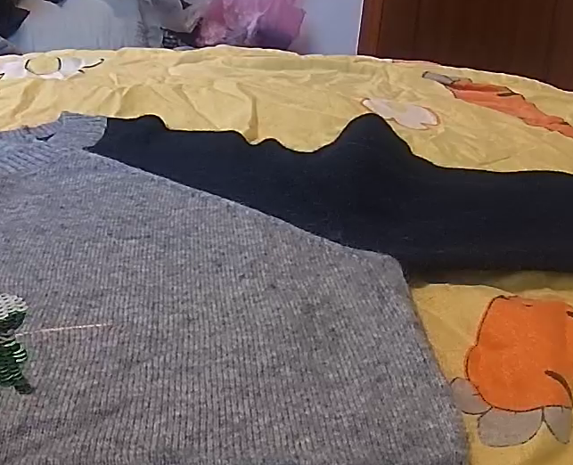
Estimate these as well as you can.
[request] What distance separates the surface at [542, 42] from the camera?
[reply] 229 centimeters
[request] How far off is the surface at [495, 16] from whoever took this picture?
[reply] 225 centimeters
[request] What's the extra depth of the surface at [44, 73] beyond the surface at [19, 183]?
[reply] 23 centimeters
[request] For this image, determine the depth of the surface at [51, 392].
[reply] 17 centimeters
